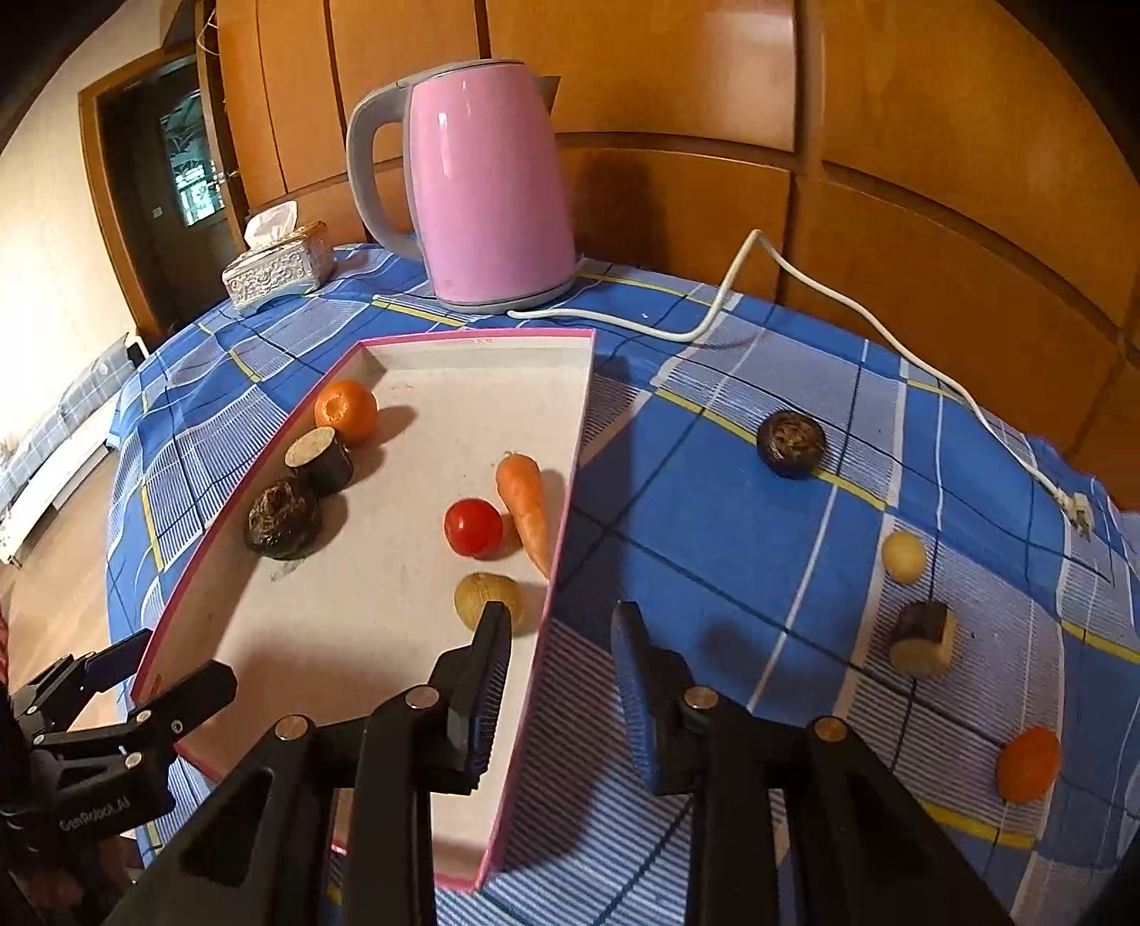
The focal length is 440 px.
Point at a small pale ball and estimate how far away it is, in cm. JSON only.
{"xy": [904, 551], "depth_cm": 17.1}
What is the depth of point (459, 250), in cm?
32.9
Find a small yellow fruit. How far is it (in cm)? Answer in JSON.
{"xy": [477, 590], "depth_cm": 15.8}
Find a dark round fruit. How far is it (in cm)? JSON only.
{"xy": [789, 439], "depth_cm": 22.0}
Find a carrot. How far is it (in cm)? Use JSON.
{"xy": [516, 474], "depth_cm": 20.2}
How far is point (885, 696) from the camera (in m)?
0.14
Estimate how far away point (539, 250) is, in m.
0.34
